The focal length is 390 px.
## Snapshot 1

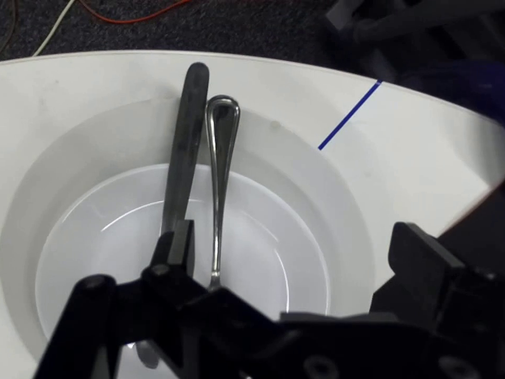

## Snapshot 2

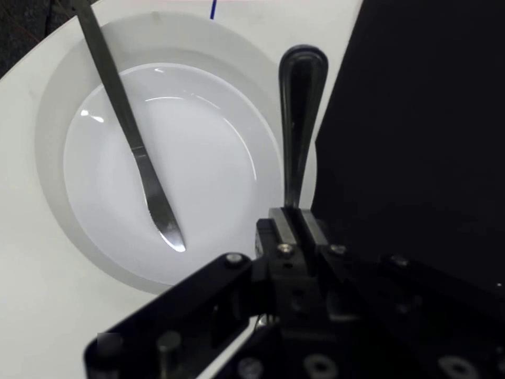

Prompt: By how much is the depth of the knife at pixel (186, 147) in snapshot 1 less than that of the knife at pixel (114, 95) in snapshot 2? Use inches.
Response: 3.0 in.

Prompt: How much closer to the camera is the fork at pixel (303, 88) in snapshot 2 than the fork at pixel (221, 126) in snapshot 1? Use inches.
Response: 2.2 in.

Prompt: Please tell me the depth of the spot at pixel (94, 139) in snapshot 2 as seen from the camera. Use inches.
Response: 12.5 in.

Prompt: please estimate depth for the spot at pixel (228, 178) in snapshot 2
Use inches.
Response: 12.5 in.

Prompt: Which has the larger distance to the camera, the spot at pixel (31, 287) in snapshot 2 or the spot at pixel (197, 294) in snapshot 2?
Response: The spot at pixel (31, 287) in snapshot 2.

